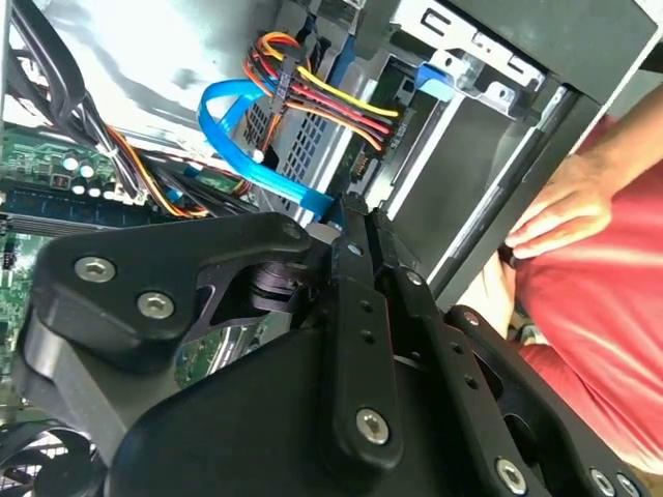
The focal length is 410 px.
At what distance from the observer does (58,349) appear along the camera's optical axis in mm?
68

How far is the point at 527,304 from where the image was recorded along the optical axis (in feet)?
2.423

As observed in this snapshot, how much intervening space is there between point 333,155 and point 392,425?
136 mm

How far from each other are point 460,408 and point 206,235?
2.58 inches

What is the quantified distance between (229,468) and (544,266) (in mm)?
757

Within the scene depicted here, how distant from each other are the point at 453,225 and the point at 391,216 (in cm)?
4.1

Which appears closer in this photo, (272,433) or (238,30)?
(272,433)

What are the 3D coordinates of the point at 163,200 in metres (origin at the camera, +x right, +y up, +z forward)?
(-0.102, 0.027, 0.249)

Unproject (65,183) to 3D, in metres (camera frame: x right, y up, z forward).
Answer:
(-0.171, 0.040, 0.263)

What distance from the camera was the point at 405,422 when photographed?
77mm

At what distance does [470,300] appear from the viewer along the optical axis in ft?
1.711

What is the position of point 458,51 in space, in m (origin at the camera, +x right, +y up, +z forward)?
(0.051, 0.077, 0.162)

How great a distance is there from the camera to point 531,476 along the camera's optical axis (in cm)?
6.8

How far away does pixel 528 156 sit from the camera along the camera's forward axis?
19.7cm

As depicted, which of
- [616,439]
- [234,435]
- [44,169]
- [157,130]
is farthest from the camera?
[616,439]

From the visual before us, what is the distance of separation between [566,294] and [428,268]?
55.2 cm

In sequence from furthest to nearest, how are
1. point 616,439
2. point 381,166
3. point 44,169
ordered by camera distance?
point 616,439
point 44,169
point 381,166

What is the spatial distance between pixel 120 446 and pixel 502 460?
0.198ft

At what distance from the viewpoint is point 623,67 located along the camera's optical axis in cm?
17.9

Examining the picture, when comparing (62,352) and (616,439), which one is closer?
(62,352)

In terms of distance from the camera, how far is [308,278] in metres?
0.116

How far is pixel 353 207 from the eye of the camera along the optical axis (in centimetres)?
15.4

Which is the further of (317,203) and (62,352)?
(317,203)
